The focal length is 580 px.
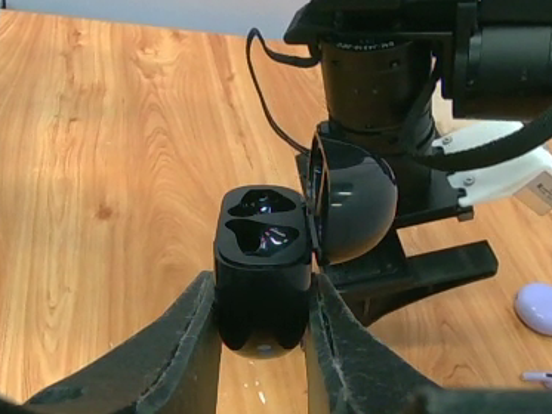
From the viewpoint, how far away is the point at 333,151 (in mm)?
128

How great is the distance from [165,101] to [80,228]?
0.681 ft

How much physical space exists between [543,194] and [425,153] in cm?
8.9

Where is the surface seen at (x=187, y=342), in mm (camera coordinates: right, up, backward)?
(-15, -23, -98)

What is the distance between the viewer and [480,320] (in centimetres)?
47.1

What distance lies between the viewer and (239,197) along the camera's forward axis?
139mm

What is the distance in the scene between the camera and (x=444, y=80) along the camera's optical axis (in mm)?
273

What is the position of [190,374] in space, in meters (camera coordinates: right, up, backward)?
(-0.014, -0.027, -0.091)

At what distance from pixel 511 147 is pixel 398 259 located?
0.092 m

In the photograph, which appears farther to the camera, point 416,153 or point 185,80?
point 185,80

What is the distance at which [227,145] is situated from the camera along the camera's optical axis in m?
0.574

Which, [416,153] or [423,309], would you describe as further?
[423,309]

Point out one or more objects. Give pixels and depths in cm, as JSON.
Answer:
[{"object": "open charging case", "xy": [262, 243], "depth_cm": 12.0}]

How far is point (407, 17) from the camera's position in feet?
0.876

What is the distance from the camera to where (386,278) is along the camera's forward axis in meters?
0.321

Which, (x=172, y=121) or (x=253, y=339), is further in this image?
(x=172, y=121)

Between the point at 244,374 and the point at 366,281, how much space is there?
11.8 centimetres

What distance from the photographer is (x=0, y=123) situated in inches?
20.49
